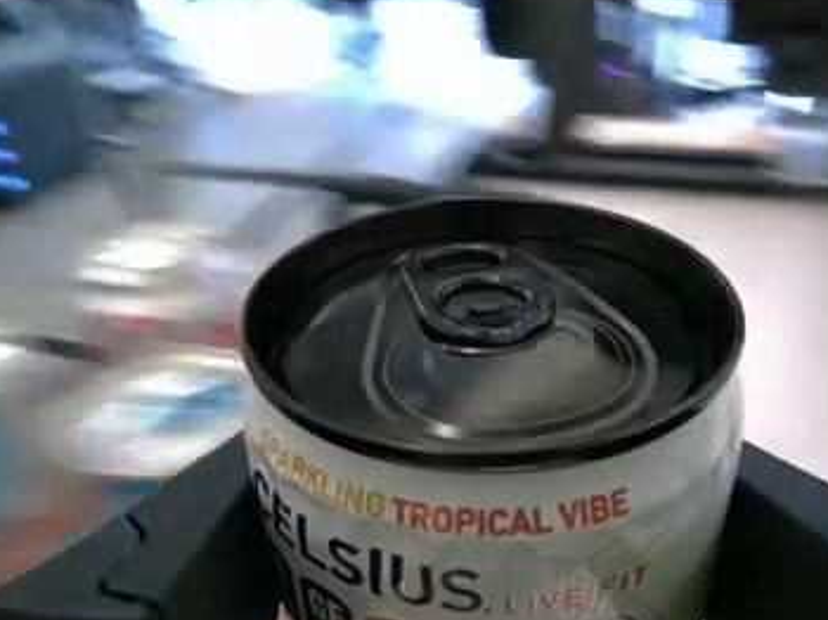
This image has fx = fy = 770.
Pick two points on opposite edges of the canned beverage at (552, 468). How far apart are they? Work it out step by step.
Actual size ≈ 5.0 cm
Edge pixels: (249, 468), (736, 468)
Size in pixels = 736 - 249 = 487 px
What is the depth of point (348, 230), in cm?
9.3
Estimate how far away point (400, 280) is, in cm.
8.9
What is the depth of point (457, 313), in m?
0.083
